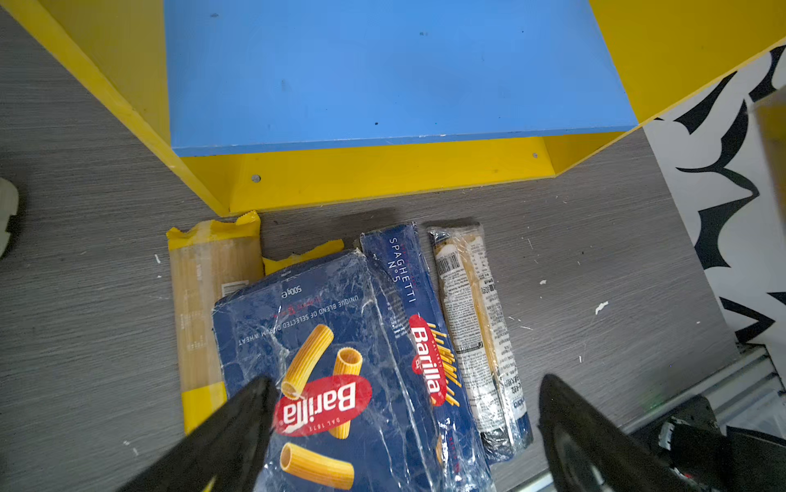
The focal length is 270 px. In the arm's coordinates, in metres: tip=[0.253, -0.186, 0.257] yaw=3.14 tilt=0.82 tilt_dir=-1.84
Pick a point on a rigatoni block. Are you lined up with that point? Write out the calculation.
Rigatoni block: pixel (332, 362)
Spot straight below the gripper: (353, 358)
Offset right in the image ≈ -0.016 m
Offset up in the image ≈ -0.002 m
Image right, in the arm's axes = (cos(yaw), sin(yaw)) = (cos(3.14), sin(3.14)) = (-1.000, 0.002)
Image up, in the arm's axes = (-sin(yaw), cos(yaw)) = (-0.002, -1.000)
Move = offset right · image right + offset up · image up = -0.016 · (-1.000, 0.002) + (-0.002) · (-0.002, -1.000) = (0.016, 0.002) m
Target = tip + move = (0.253, -0.186) + (0.016, 0.002) = (0.269, -0.184) m
Length of the move = √(0.016² + 0.002²) = 0.016 m
Lined up (within 0.02 m)? 0.016 < 0.02, so yes
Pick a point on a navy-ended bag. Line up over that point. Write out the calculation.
Navy-ended bag: pixel (472, 324)
Spot straight below the gripper: (353, 358)
Offset right in the image ≈ 0.155 m
Offset up in the image ≈ 0.026 m
Image right, in the arm's axes = (cos(yaw), sin(yaw)) = (cos(3.14), sin(3.14)) = (-1.000, 0.002)
Image up, in the arm's axes = (-sin(yaw), cos(yaw)) = (-0.002, -1.000)
Move = offset right · image right + offset up · image up = 0.155 · (-1.000, 0.002) + 0.026 · (-0.002, -1.000) = (-0.155, -0.026) m
Target = tip + move = (0.253, -0.186) + (-0.155, -0.026) = (0.098, -0.212) m
Length of the move = √((-0.155)² + (-0.026)²) = 0.157 m
Lined up to begin with (within 0.02 m)? 0.157 ≥ 0.02, so no
